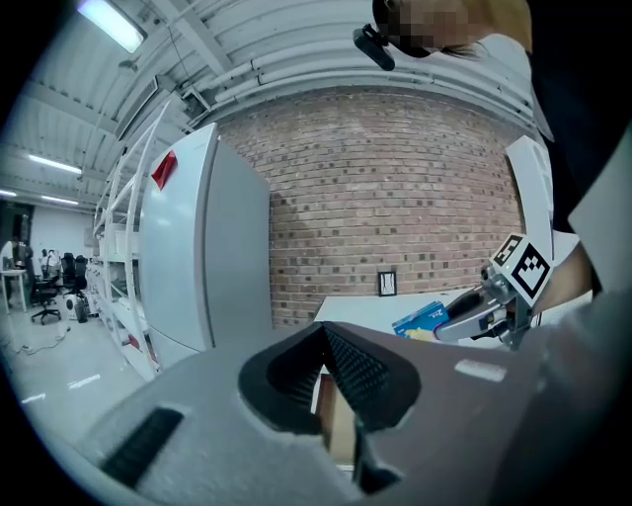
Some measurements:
For the log: distance between the box at (419, 317) and the point at (440, 331), in inches? Return JSON.

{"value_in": 1.6}

The box at (419, 317): more than 16 inches from the lens or not? Return JSON.

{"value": false}

Tell me the distance between the camera and the point at (233, 126). In inches, please. Return JSON.

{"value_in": 43.5}

What is the distance between the camera and the point at (420, 329), in inches? Return JSON.

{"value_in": 7.4}

how far away is the point at (296, 298) from the camera in this shot
In inches, please. Return JSON.

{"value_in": 37.6}

